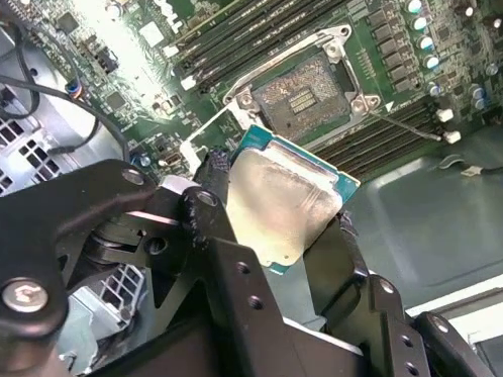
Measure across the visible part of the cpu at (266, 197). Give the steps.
True size ≈ 4.1 cm
Endpoints: (228, 174), (322, 230)
Size in the image = √((322 - 228)² + (230 - 174)²) = 109 px
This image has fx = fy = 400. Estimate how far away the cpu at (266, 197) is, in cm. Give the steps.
Distance from the camera = focal length · true size / size in the image = 400 · 4.1 / 109 = 15.0 cm
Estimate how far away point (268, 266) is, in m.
0.16
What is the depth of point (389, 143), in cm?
31.8
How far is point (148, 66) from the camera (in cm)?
28.9
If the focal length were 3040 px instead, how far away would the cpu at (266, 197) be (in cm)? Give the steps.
Distance from the camera = focal length · true size / size in the image = 3040 · 4.1 / 109 = 114.3 cm
